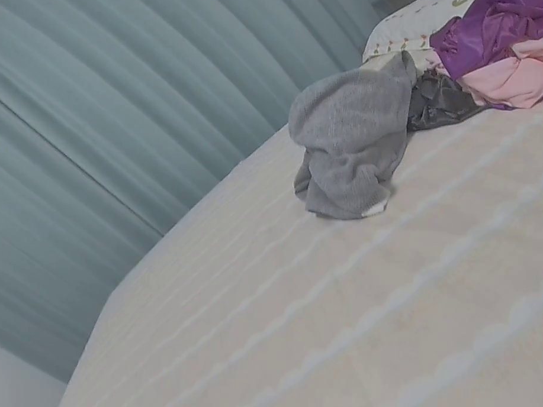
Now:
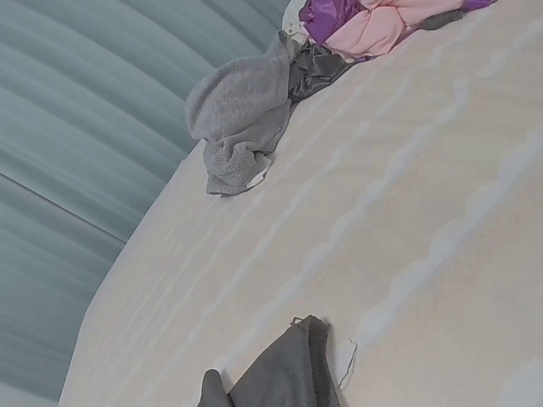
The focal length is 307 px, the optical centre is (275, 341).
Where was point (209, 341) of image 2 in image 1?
[322, 398]
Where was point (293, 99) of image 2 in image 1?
[411, 127]
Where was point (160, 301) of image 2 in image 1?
[228, 319]
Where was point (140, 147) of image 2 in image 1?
[196, 139]
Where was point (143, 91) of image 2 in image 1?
[210, 83]
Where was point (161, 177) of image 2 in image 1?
[212, 173]
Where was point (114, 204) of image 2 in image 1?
[158, 192]
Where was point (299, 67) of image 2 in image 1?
[422, 95]
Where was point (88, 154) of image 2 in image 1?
[142, 136]
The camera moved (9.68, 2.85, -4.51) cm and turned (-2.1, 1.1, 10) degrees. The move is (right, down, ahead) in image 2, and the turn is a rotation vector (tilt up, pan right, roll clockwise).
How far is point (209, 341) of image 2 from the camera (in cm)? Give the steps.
Same point in image 1: (322, 398)
Lens distortion: small
Without the rotation = (322, 398) rotated by (2.1, -1.1, -10) degrees = (324, 378)
Disparity in x = 324 − 209 = 115 px
Pixels from centre = 324 − 275 = 49 px
Depth = (focal length × move right − pixels from centre × move ahead) / disparity = (307 × 9.68 − 49 × (-4.51)) / 115 = (2971.76 − (-220.99)) / 115 = 3192.75 / 115 = 27.8 cm
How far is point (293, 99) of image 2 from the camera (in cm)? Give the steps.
Same point in image 1: (411, 127)
Lens distortion: too large to triangulate
Depth ≈ 38.7 cm
